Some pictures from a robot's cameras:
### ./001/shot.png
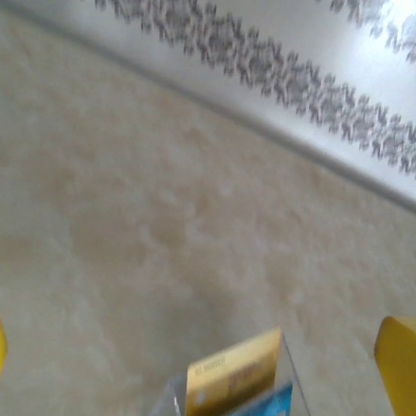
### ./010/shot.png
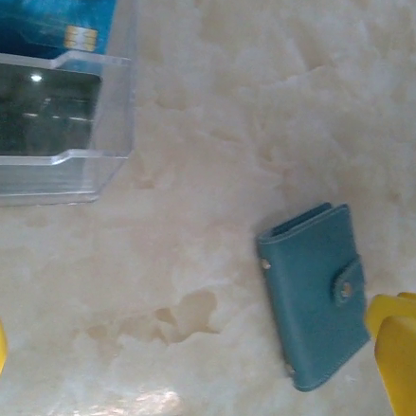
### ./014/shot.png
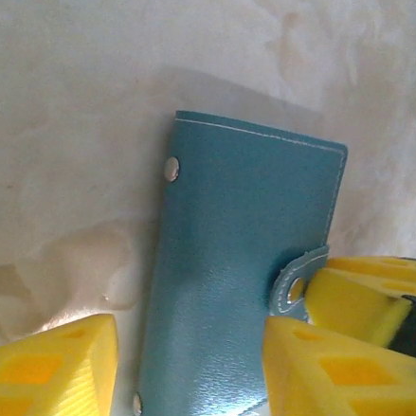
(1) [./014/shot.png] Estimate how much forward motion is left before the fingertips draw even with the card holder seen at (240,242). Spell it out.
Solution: Three centimetres.
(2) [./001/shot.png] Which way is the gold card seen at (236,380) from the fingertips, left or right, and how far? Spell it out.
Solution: Right by three centimetres.
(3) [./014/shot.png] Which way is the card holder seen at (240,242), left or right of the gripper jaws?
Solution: Right.
